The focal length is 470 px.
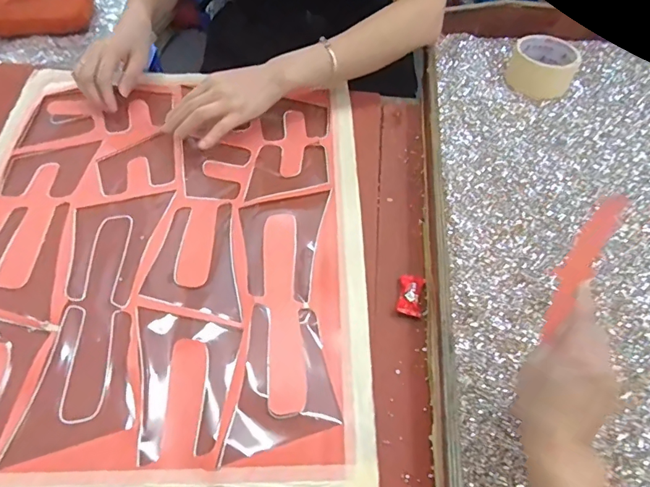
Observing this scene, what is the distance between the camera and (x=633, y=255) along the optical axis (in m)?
0.54

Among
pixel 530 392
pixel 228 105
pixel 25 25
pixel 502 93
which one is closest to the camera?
pixel 530 392

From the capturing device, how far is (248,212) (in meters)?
0.57

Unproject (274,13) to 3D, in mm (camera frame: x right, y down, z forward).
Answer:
(-88, -402, 814)

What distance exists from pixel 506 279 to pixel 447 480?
0.23 m

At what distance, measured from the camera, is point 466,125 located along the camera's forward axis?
2.118 ft

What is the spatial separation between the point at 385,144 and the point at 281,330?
302mm

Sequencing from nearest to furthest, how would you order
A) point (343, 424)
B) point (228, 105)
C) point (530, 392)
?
point (530, 392) → point (343, 424) → point (228, 105)

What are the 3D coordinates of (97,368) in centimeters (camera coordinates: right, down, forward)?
(-22.6, 12.4, 46.1)

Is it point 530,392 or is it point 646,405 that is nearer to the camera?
point 530,392

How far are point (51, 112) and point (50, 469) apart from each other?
46.9cm

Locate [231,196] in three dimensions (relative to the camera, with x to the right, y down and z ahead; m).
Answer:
(-0.118, -0.059, 0.588)

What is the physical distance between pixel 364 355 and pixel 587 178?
38.3 cm

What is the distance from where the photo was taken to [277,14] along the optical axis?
81.6 cm

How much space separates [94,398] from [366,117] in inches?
19.04

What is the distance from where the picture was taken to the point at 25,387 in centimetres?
44.9

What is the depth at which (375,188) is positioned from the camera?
1.958ft

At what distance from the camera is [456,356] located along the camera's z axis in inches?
18.05

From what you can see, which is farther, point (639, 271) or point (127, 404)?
point (639, 271)

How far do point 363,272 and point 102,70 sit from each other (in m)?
0.44

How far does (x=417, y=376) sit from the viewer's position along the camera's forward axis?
469mm

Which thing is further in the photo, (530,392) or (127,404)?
(127,404)

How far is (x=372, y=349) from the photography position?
481mm
